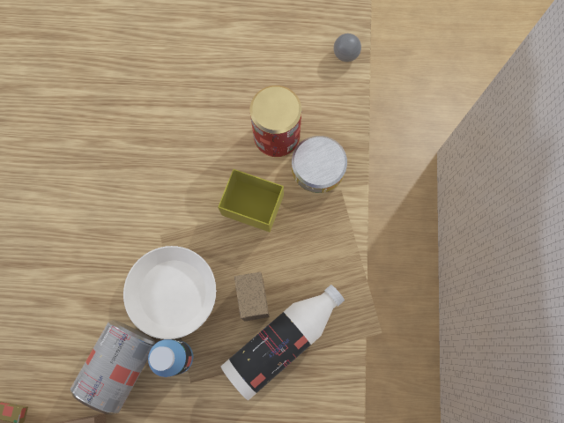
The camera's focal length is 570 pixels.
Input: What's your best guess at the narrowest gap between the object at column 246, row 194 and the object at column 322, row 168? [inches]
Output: 1.1 inches.
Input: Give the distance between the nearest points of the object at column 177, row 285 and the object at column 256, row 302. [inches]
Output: 1.3 inches.
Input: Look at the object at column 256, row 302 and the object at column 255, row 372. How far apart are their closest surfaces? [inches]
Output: 0.3 inches.
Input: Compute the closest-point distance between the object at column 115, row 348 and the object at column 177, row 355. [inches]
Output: 0.2 inches.
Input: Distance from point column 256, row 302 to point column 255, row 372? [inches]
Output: 3.8 inches.
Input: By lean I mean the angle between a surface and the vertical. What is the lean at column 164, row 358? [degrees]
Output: 90 deg.
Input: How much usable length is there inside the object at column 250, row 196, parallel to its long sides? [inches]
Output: 3.0 inches.
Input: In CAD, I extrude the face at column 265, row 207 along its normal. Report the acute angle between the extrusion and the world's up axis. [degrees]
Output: 0 deg.
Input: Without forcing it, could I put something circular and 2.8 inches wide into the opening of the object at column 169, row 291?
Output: Yes.
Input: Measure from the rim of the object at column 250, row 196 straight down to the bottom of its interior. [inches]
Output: 2.0 inches.
